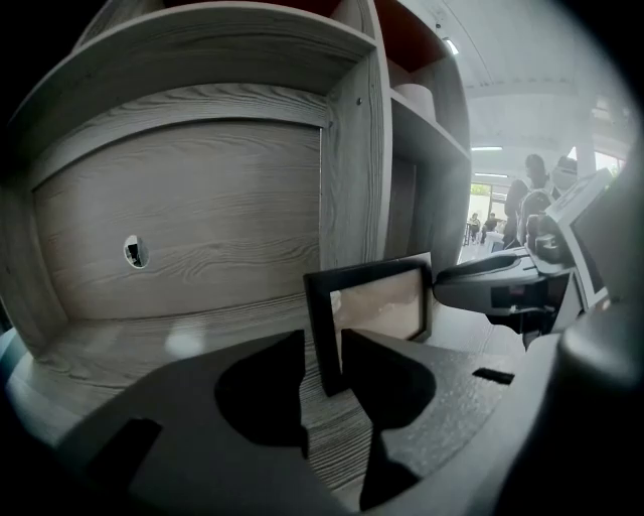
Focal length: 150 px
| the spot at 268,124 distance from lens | 16.7 centimetres |
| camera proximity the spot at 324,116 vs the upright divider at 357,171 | the upright divider at 357,171 |
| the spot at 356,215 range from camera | 16.1 centimetres |
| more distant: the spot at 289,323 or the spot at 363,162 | the spot at 289,323 |
